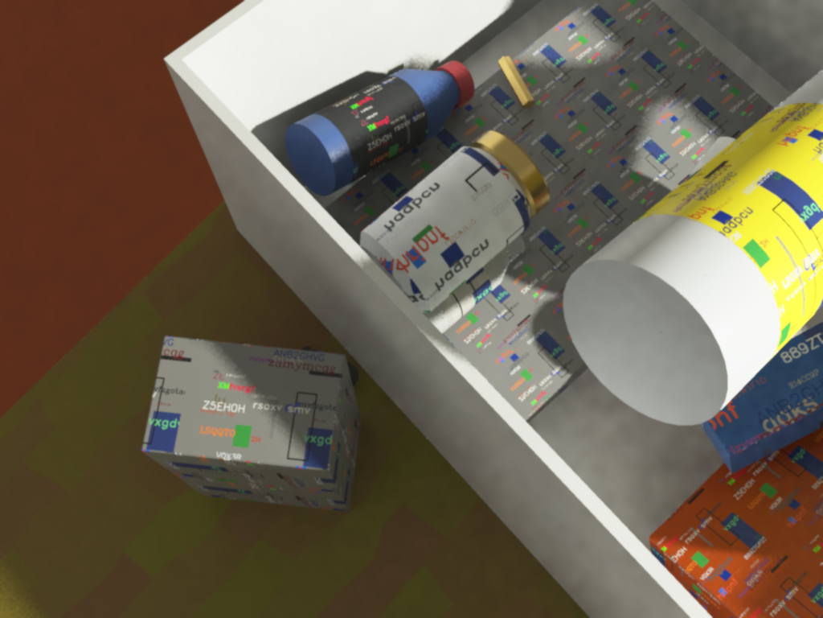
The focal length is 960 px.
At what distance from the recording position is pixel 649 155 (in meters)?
0.665

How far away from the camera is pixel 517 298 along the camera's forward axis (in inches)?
24.83

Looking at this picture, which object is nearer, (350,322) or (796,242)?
(796,242)

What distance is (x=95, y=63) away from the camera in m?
1.805

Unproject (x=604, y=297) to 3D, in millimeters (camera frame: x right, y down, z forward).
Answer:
(86, -5, 427)

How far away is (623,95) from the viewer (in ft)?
2.231

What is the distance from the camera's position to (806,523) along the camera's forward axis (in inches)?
21.93

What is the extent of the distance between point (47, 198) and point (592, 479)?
4.436ft

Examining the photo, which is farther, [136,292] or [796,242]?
[136,292]

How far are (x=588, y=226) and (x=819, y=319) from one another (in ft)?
0.612

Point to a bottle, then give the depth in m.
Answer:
(374,125), 0.601 m

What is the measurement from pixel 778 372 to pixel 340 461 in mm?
262

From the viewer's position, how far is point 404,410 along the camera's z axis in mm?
657

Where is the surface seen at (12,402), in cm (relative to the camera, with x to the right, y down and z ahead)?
(-66.1, 15.5, 158.7)

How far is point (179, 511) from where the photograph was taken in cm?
64.4

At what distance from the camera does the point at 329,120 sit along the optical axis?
0.591m

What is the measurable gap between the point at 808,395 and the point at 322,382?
0.280 meters

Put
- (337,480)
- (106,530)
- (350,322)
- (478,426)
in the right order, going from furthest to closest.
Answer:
(106,530), (350,322), (337,480), (478,426)
